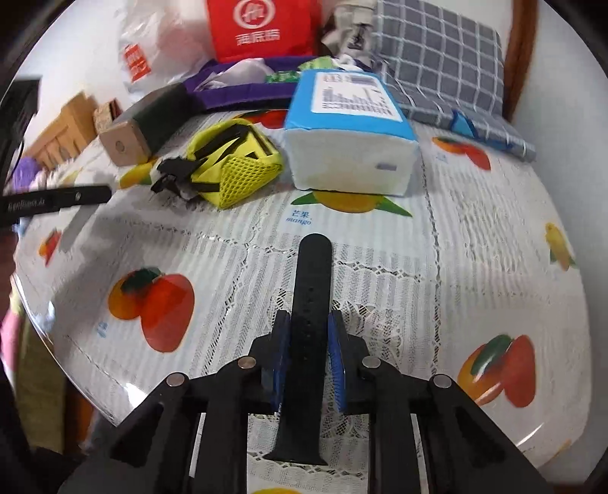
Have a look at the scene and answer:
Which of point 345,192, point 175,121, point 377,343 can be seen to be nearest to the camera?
point 377,343

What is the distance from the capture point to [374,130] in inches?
4.97

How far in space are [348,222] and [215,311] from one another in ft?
0.339

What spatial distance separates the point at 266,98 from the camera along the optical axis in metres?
0.241

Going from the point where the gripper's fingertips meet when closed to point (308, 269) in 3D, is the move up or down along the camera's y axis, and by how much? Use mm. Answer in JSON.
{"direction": "up", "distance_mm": 30}

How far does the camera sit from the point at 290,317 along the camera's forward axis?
0.120 metres

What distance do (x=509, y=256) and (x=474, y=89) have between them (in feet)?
1.147

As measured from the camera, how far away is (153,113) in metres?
0.195

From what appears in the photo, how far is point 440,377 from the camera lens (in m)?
0.066

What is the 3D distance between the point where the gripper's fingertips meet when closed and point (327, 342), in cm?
1.7

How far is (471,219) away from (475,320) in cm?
8.9

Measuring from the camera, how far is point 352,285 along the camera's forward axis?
0.134m

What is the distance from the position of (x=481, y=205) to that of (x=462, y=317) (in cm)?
11.8

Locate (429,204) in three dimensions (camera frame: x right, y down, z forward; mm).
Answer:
(96, -43, 167)

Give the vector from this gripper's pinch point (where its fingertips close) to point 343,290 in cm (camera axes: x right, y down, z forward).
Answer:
(1.9, -1.8, 0.4)

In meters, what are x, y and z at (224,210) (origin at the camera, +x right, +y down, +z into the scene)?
(-0.064, -0.036, 0.166)

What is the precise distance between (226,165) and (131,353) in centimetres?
14.7

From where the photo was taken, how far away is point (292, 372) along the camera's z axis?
0.109m

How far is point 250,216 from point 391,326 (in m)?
0.118

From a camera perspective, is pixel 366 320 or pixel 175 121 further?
pixel 175 121

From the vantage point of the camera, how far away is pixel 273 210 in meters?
0.164

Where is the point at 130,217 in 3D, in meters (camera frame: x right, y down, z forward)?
(-0.168, -0.039, 0.171)

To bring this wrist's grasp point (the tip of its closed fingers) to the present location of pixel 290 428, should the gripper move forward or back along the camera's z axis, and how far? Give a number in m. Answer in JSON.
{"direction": "back", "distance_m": 0.036}

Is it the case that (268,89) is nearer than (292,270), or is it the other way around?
(292,270)

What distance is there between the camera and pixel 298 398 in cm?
10.2

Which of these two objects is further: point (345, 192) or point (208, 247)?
point (345, 192)

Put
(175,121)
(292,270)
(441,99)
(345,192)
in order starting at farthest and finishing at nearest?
(441,99), (175,121), (345,192), (292,270)
